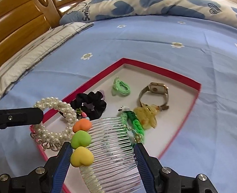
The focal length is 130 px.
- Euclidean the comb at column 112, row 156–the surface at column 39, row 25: 113.3 cm
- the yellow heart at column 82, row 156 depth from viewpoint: 9.3 cm
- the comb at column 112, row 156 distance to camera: 10.1 cm
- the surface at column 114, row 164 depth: 9.8 cm
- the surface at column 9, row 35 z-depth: 63.3 cm
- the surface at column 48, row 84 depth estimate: 36.6 cm
